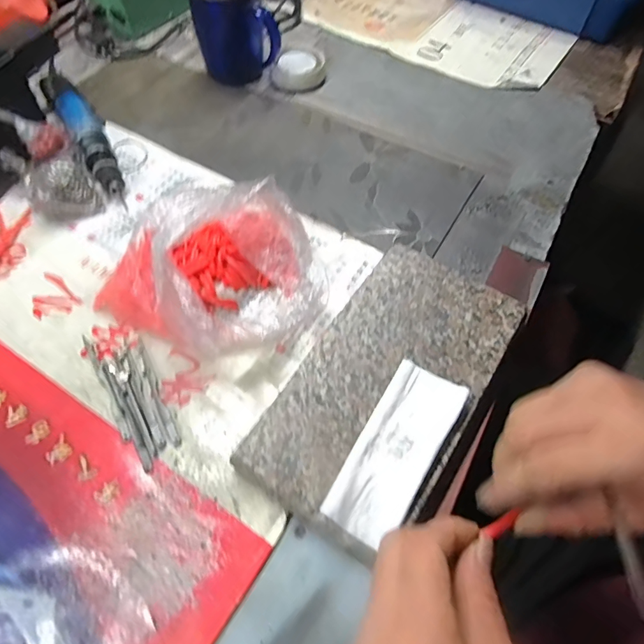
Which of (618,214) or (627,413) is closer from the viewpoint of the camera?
(627,413)

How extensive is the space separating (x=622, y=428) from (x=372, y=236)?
0.302 m

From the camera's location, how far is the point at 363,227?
1.494 ft

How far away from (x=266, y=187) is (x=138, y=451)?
24.4cm

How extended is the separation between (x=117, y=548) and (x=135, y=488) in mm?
41

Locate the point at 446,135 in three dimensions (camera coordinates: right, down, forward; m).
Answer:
(0.157, -0.235, 0.537)

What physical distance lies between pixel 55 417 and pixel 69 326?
0.288 feet

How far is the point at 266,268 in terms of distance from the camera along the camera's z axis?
0.396m

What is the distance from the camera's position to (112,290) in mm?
392

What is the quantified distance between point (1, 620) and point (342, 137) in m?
0.551

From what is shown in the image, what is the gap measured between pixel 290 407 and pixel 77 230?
31.4 centimetres

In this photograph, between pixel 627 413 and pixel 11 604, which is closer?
pixel 627 413

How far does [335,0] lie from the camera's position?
0.713m

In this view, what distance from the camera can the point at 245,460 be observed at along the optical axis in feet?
1.011

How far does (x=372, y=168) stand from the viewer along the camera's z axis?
1.643ft

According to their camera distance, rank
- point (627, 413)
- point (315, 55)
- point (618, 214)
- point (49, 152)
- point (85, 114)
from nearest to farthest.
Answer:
point (627, 413)
point (49, 152)
point (85, 114)
point (315, 55)
point (618, 214)

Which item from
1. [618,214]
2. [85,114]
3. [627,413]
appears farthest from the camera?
[618,214]

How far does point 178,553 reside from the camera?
0.980 feet

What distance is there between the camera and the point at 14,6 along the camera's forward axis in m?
0.636

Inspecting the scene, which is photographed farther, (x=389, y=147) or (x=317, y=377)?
(x=389, y=147)

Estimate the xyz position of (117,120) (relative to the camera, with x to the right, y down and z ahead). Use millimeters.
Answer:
(-268, -264, 557)

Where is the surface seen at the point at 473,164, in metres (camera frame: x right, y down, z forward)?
(0.178, -0.185, 0.501)

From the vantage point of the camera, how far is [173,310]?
0.330 meters
